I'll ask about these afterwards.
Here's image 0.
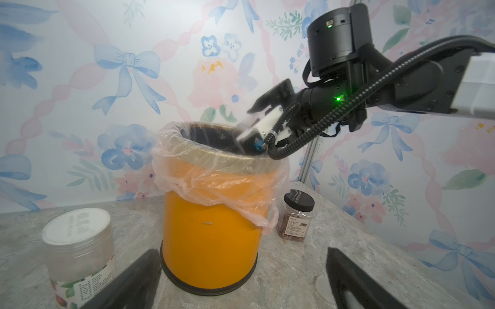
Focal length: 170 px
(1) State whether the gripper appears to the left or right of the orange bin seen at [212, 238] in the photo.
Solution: Right
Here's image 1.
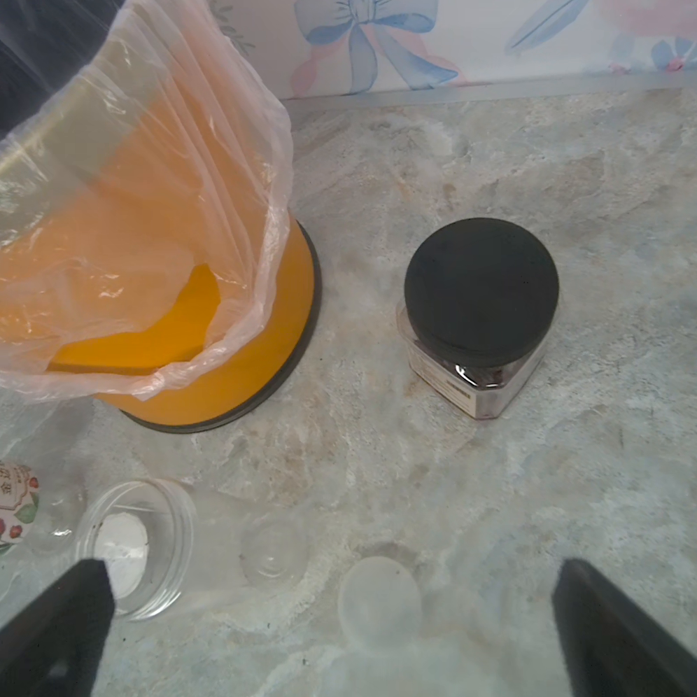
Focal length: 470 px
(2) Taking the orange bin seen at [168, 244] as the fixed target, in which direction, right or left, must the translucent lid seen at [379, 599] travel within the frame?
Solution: Left
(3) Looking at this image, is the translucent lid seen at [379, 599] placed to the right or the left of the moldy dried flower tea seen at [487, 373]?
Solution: Left
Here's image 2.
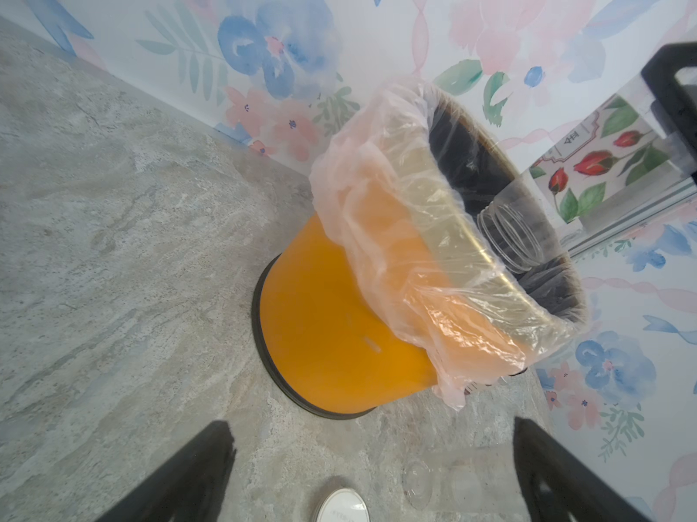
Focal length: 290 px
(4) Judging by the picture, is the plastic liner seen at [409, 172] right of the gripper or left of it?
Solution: Right
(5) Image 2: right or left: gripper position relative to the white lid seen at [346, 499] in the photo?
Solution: Right
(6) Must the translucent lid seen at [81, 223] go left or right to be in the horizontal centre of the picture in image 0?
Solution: Right
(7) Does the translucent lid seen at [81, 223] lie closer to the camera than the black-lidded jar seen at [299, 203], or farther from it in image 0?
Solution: Closer
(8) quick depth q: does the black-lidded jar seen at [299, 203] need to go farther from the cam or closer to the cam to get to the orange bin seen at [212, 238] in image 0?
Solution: Closer
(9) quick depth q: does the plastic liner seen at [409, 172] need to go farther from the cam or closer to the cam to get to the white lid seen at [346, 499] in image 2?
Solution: Farther
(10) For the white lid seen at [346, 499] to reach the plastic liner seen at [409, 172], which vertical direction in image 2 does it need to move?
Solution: Up
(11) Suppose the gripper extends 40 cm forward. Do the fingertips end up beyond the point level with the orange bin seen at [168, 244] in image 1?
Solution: Yes
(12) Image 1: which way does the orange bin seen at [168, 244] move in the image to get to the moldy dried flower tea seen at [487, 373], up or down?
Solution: Down
